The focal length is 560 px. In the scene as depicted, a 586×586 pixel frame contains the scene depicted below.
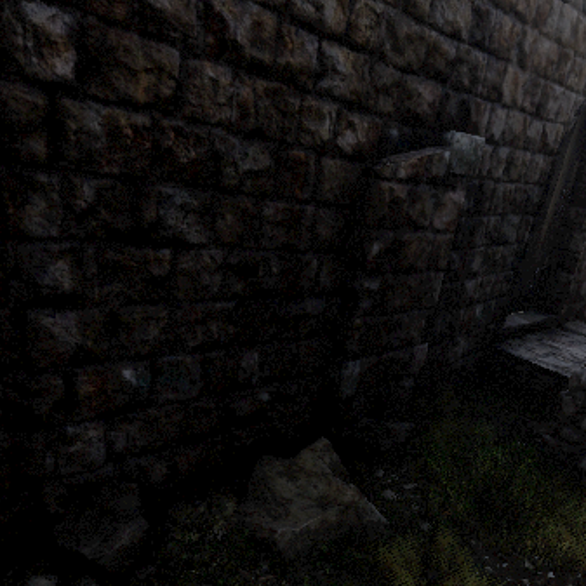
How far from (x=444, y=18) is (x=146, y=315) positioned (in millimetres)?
3726

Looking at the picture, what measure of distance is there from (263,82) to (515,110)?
12.0 feet

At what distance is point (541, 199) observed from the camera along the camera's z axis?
770 centimetres

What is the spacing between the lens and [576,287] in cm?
980

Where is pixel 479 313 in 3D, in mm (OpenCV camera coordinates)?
(2670, 302, 7617)

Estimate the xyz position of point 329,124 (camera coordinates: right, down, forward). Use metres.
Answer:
(0.34, -1.36, 4.76)

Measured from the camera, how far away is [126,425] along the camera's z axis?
4348mm

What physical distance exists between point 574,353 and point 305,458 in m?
5.59

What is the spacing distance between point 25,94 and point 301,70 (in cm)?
191

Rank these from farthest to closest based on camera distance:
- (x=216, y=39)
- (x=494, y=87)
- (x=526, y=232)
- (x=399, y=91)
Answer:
(x=526, y=232) → (x=494, y=87) → (x=399, y=91) → (x=216, y=39)

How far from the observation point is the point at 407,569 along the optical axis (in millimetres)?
4134

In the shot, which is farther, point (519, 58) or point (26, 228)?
point (519, 58)

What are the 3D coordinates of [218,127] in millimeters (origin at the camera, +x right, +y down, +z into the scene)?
(-466, -1108, 4141)

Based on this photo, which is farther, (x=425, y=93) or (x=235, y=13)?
(x=425, y=93)

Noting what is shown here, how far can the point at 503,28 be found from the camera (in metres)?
5.81

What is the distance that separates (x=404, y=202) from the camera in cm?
526

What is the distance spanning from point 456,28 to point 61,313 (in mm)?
4237

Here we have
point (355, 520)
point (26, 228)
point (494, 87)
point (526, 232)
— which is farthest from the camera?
point (526, 232)

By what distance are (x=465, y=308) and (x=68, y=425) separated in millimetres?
5011

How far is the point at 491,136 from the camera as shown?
632 centimetres

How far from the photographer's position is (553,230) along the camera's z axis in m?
9.04

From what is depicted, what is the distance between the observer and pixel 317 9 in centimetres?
437

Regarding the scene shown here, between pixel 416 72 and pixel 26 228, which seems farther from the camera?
pixel 416 72
